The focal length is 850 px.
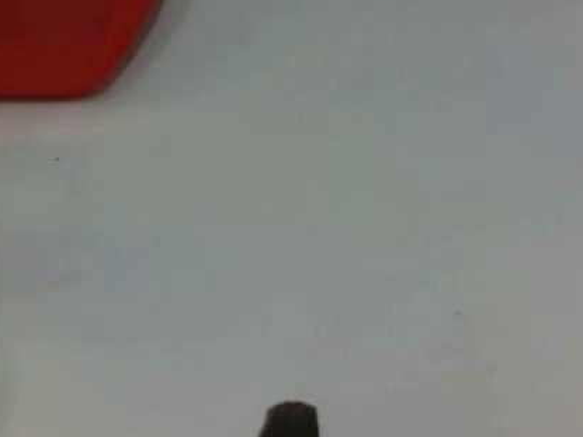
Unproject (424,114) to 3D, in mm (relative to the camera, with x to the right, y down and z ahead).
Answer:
(87, -68, 557)

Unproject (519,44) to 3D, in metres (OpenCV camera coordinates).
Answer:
(0.157, -0.121, 0.594)

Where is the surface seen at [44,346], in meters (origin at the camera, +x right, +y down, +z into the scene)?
(-0.133, 0.069, 0.465)

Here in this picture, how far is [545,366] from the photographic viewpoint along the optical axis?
17.04 inches

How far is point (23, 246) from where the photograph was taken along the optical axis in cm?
51.1

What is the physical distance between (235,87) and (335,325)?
0.674ft

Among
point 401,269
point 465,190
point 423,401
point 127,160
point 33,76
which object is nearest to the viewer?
point 423,401

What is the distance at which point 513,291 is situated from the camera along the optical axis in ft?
1.520

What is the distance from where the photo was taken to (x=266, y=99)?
22.77 inches

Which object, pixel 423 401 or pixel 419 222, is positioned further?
pixel 419 222

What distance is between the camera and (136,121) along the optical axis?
57.4 centimetres

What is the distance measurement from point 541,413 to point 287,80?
28.5 cm

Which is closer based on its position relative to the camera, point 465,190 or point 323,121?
point 465,190

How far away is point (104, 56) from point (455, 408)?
34.5cm

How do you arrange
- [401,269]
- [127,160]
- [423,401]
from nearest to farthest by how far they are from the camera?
[423,401] → [401,269] → [127,160]

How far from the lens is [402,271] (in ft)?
1.566

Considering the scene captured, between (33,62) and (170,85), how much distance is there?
0.103 metres

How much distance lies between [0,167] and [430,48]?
299 mm

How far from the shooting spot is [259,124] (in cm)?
56.3

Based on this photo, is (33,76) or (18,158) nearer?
(18,158)

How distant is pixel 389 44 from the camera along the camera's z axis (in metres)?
0.604

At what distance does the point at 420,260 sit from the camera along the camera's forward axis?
481mm

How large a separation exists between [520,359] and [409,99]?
0.668 feet
